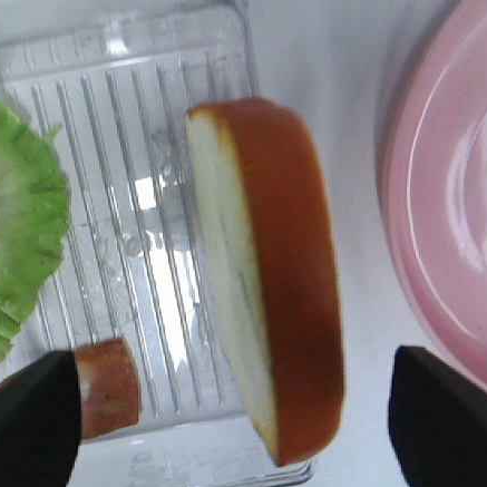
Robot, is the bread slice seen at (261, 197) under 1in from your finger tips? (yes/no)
no

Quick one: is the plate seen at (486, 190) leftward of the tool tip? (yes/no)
no

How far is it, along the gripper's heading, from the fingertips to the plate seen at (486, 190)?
140mm

